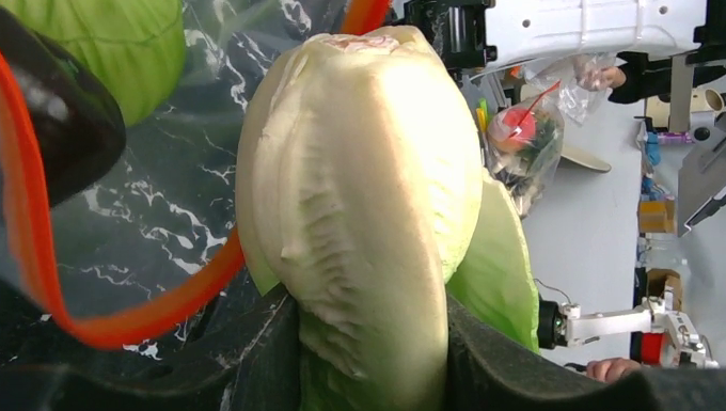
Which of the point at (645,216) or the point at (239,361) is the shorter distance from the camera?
the point at (239,361)
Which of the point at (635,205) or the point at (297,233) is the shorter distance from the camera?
the point at (297,233)
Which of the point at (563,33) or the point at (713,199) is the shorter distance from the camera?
the point at (563,33)
